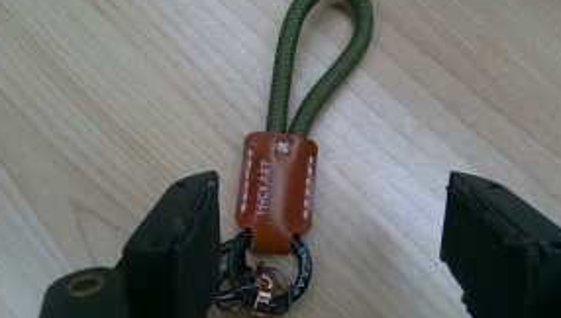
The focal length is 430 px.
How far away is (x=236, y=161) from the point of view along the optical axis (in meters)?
0.16

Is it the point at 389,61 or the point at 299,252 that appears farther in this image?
the point at 389,61

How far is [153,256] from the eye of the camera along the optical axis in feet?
0.22

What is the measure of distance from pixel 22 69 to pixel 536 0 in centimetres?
20.1

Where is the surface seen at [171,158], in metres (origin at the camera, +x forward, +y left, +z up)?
(0.158, 0.040, 0.000)

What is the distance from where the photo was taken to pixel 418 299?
0.14 m

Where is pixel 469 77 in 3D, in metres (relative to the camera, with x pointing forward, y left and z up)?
(0.157, -0.070, 0.030)

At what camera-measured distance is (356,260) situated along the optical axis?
0.14m

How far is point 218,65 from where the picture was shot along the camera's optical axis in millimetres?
166

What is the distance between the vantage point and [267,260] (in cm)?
14.4

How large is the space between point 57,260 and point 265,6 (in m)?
0.12

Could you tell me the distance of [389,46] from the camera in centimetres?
16.2

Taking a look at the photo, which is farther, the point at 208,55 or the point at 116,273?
the point at 208,55

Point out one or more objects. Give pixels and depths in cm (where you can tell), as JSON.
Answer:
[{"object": "black split ring", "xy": [297, 271]}, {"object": "wooden table", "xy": [28, 91], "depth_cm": 17.0}, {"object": "keychain", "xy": [277, 228], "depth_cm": 13.8}]

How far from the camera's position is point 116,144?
0.530 feet

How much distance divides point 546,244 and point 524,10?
0.13 metres

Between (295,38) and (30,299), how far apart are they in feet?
0.43

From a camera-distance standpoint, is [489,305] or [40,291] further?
[40,291]
